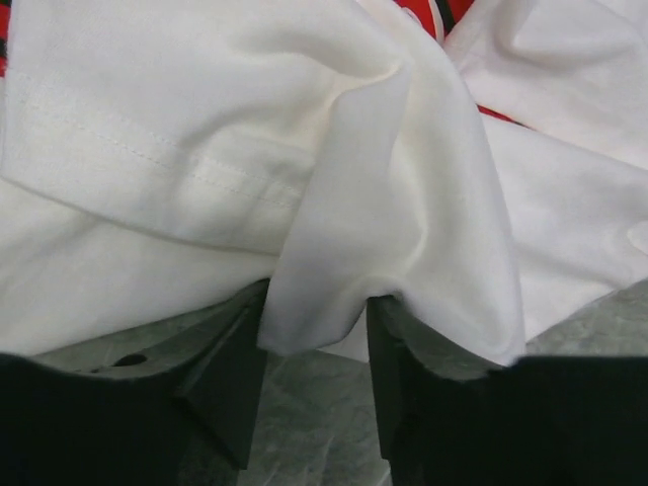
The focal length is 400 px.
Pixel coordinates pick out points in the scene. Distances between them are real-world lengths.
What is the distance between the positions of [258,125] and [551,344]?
0.205 meters

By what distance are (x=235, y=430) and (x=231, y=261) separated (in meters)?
0.060

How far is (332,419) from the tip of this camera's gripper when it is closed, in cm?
6.1

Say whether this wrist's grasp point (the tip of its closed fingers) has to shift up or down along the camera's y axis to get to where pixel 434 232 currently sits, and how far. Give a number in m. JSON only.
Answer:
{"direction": "up", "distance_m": 0.021}

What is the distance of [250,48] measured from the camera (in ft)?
0.399

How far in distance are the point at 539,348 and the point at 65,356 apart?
0.225 m

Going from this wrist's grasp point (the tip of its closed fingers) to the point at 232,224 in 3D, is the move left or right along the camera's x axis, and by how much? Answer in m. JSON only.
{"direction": "left", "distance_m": 0.026}

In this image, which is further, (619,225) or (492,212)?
(619,225)

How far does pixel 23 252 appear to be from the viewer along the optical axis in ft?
0.357

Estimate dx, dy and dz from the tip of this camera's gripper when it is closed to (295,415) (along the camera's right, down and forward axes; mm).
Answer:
(-10, 52, 12)

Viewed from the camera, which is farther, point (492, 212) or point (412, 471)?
point (492, 212)

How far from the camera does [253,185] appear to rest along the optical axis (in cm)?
12.8

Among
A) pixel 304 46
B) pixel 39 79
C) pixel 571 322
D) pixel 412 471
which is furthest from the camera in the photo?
pixel 571 322

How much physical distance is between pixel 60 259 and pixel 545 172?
7.91 inches

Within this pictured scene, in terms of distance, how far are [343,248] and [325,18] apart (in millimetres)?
71

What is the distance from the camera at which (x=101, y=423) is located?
0.046m

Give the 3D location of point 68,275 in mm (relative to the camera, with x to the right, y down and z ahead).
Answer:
(-78, 10, 116)

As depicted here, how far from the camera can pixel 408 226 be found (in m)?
0.137

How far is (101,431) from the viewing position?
0.046 meters

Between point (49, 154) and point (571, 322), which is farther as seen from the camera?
point (571, 322)

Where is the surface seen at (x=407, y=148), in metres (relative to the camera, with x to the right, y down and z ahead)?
(0.026, -0.032, 0.138)

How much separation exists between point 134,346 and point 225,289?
0.116 feet

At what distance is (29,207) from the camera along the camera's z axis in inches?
4.20

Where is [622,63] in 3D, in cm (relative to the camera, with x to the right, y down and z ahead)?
(13.6, -8.3, 18.5)

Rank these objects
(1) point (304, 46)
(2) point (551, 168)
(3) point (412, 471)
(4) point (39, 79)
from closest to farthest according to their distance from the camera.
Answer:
1. (3) point (412, 471)
2. (4) point (39, 79)
3. (1) point (304, 46)
4. (2) point (551, 168)

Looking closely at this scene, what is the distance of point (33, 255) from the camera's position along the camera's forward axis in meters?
0.111

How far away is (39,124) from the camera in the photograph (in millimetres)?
105
